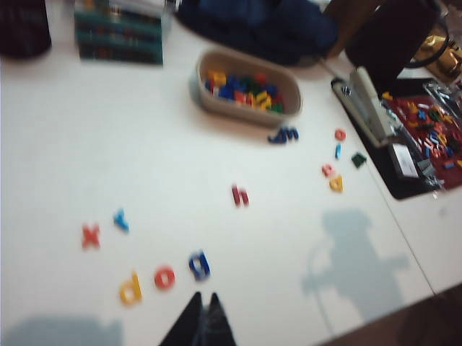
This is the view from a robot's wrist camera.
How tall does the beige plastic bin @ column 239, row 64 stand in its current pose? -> 1.8 inches
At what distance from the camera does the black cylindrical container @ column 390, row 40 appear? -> 27.8 inches
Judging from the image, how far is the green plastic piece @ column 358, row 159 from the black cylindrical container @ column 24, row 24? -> 22.6 inches
